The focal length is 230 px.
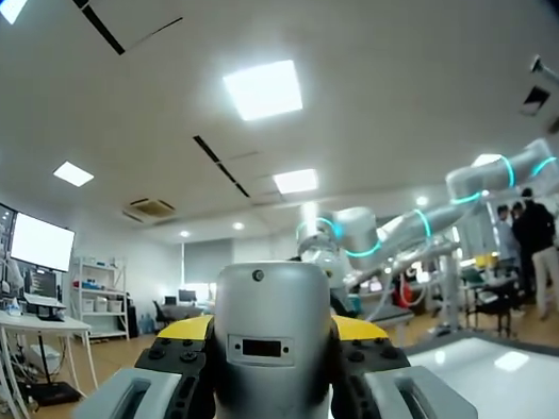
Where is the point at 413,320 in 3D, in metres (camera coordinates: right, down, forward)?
(2.670, 2.156, 3.487)

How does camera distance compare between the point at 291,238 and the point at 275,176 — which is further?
the point at 291,238

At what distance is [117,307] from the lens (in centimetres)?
327.5

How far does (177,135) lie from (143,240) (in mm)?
3765

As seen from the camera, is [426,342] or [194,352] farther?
[426,342]

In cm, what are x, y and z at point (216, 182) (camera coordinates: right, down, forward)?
(-92.6, -40.7, 323.9)

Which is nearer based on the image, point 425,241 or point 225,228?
point 425,241

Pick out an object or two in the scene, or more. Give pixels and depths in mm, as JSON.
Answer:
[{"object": "probe", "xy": [272, 383], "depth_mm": 68}]

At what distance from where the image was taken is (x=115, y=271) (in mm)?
3776

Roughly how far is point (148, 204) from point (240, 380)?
4.225 metres

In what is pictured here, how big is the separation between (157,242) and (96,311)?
267.6cm

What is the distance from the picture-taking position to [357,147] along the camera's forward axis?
8.904ft

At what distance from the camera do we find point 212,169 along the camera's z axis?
292.1 cm

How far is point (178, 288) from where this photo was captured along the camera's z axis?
5.362m

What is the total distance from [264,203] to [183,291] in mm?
3307

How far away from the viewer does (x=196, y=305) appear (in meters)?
4.995

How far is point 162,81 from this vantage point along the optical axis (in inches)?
59.13

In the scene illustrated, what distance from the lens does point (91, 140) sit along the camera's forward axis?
6.093 feet
